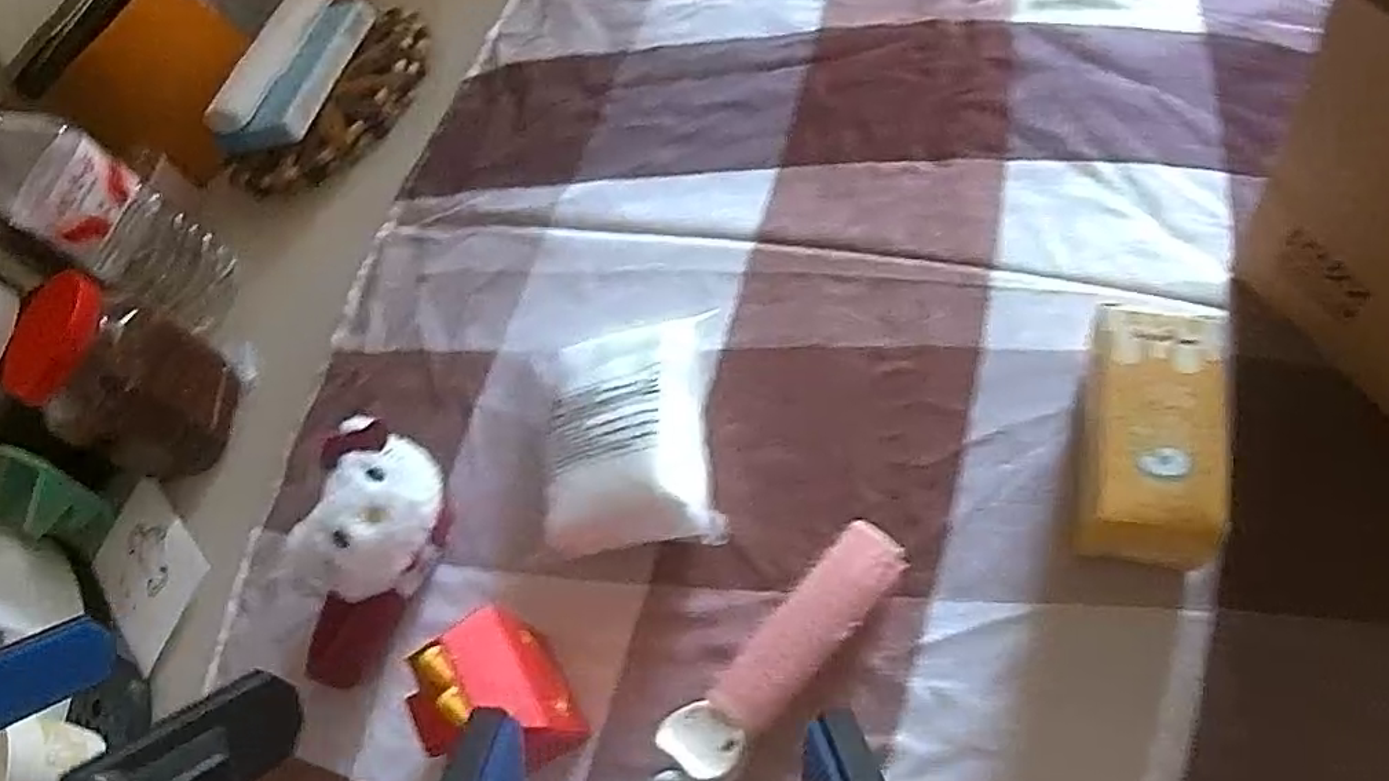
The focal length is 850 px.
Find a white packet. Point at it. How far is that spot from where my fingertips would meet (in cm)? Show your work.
Where the fingertips would meet: at (663, 737), depth ~ 12.9 cm
White packet: at (624, 451), depth ~ 31.1 cm
Forward = object depth - fingertip depth = 31.1 - 12.9 = 18.2 cm
Right of the fingertips ~ -1.3 cm
Down from the fingertips ~ -5.6 cm
Straight-line distance = sqrt(forward**2 + right**2 + down**2) = sqrt(18.2**2 + (-1.3)**2 + (-5.6)**2) = 19.1 cm
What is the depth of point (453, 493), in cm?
37.4
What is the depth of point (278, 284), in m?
0.471
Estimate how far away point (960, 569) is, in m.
0.295
